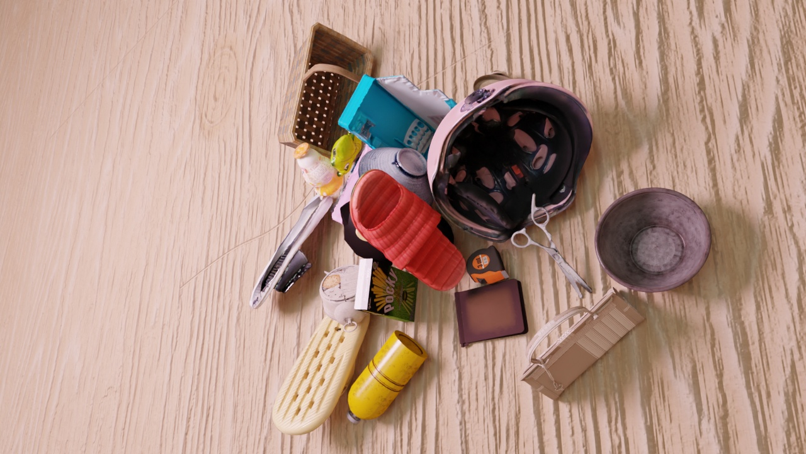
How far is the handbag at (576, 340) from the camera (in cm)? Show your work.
Edges: (526, 382), (621, 296)
True size: about 17.0 cm
Size in pixels = sqrt((621 - 526)^2 + (382 - 296)^2) = 128 px
Focal length: about 580 px
Depth = focal length * true size / size in pixels = 580 * 17.0 / 128 = 77.0 cm
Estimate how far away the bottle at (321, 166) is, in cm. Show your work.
Edges: (299, 144), (336, 195)
True size: about 11.8 cm
Size in pixels = sqrt((336 - 299)^2 + (195 - 144)^2) = 63 px
Depth = focal length * true size / size in pixels = 580 * 11.8 / 63 = 108.6 cm
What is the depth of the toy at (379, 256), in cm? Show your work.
Edges: (342, 222), (454, 241)
True size: about 19.3 cm
Size in pixels = sqrt((454 - 342)^2 + (241 - 222)^2) = 114 px
Depth = focal length * true size / size in pixels = 580 * 19.3 / 114 = 98.2 cm
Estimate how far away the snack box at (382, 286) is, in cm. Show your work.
Edges: (356, 283), (416, 299)
True size: about 10.2 cm
Size in pixels = sqrt((416 - 356)^2 + (299 - 283)^2) = 62 px
Depth = focal length * true size / size in pixels = 580 * 10.2 / 62 = 95.4 cm
